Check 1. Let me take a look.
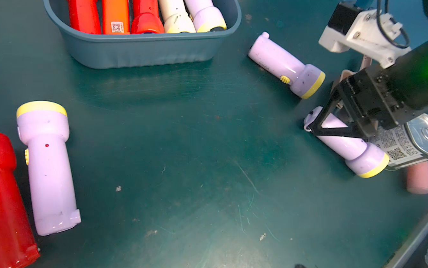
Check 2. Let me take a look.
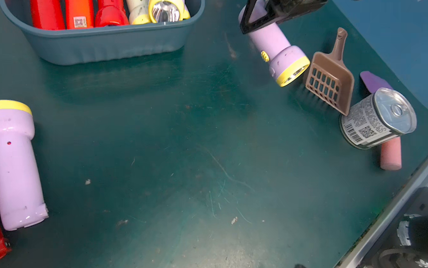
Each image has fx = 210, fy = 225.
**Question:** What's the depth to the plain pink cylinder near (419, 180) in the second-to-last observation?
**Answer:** 380 millimetres

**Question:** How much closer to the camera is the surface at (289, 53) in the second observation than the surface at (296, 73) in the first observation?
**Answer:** 52 millimetres

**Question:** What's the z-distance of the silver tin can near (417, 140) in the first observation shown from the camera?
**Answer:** 344 millimetres

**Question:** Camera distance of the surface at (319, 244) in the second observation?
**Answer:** 313 millimetres

